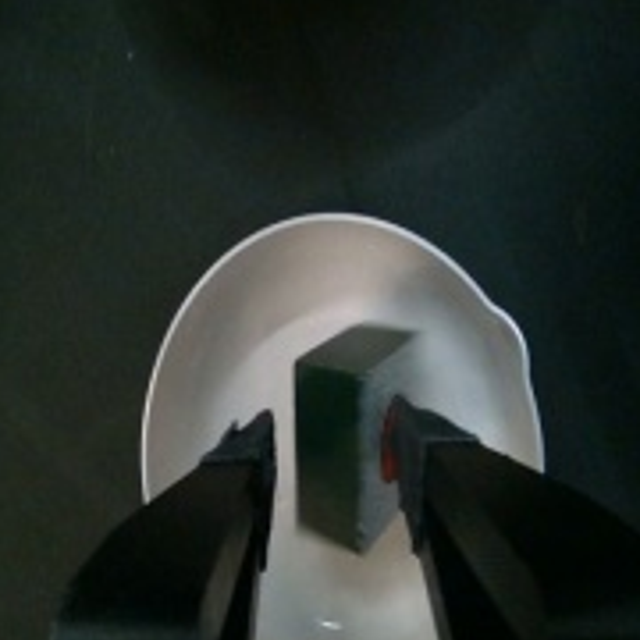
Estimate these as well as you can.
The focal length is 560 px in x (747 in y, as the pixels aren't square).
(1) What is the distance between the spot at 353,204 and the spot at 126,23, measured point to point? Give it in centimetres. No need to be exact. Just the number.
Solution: 9
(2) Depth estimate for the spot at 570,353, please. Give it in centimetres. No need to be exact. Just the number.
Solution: 18
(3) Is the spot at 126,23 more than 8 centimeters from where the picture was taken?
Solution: Yes.
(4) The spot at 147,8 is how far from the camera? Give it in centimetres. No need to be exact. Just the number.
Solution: 20
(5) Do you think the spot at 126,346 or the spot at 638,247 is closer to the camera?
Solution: spot at 638,247
